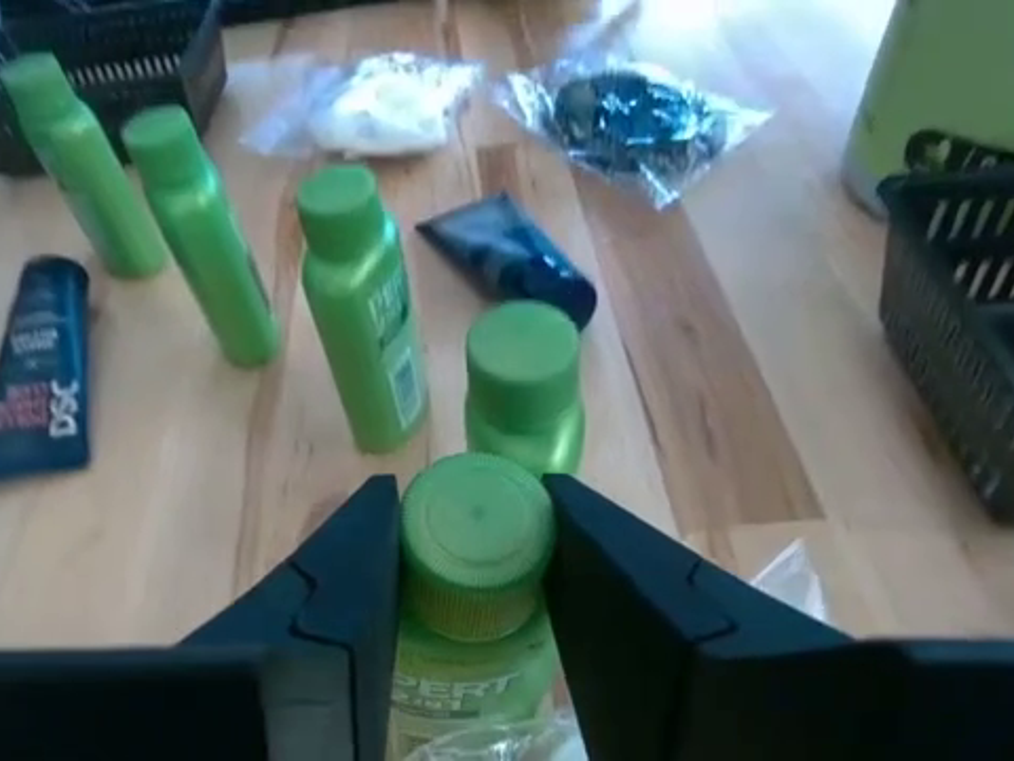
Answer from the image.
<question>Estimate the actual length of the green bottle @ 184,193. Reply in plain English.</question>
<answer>Looks like 0.099 metres.</answer>
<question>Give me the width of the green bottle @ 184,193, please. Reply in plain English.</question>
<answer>The green bottle @ 184,193: about 0.024 metres.</answer>
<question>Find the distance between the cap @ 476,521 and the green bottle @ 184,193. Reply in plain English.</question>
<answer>0.174 metres or so.</answer>
